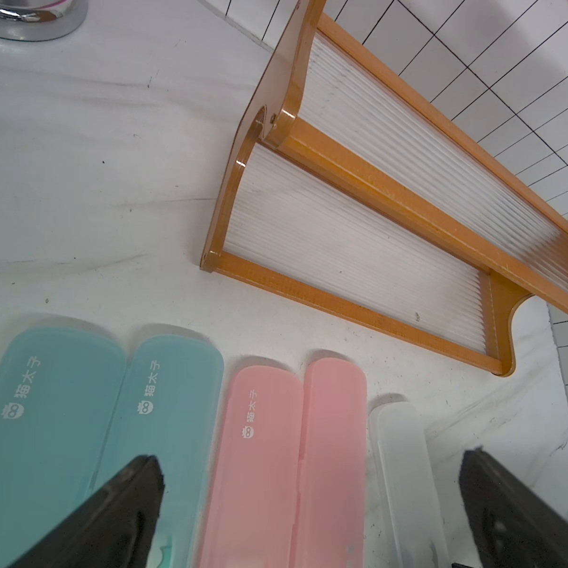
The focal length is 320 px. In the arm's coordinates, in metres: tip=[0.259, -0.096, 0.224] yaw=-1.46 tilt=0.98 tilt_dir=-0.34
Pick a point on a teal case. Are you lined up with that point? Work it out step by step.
Teal case: pixel (164, 419)
Where the gripper would land if it went straight down: (162, 436)
Error right in the picture ≈ 0.000 m
Error up in the picture ≈ 0.012 m
Picture right, in the arm's axes = (cos(yaw), sin(yaw)) = (cos(-1.46), sin(-1.46)) = (0.111, -0.994)
Picture up, in the arm's axes = (-sin(yaw), cos(yaw)) = (0.994, 0.111)
Move = error right · picture right + error up · picture up = 0.000 · (0.111, -0.994) + 0.012 · (0.994, 0.111) = (0.012, 0.001) m
New position = tip + move = (0.259, -0.096) + (0.012, 0.001) = (0.271, -0.095) m
Length of the move = √(0.012² + 0.001²) = 0.012 m
Lined up (within 0.02 m)? 0.012 < 0.02, so yes
